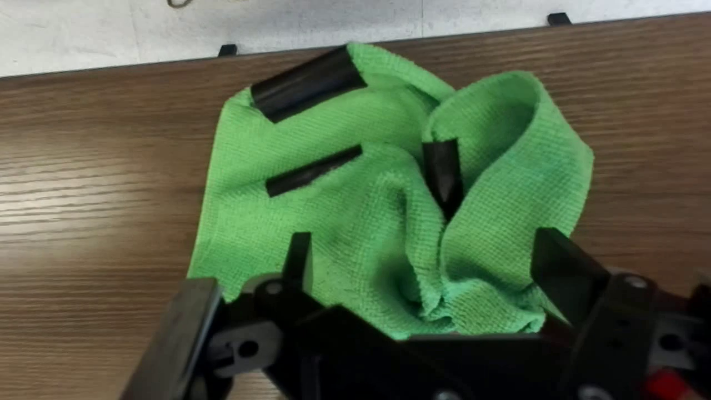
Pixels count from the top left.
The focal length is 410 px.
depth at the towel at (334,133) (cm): 21.3
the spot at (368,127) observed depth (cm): 21.1
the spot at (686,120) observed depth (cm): 20.0
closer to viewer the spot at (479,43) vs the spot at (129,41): spot at (479,43)
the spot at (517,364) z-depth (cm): 8.7
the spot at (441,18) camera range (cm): 79.3
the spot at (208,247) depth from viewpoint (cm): 23.5
